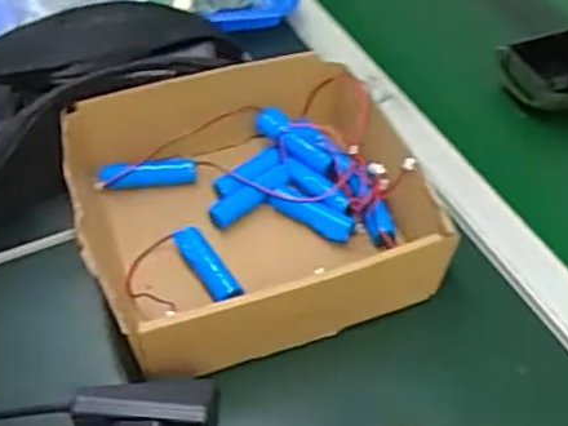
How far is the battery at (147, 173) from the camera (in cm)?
55.0
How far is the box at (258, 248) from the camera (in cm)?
50.4
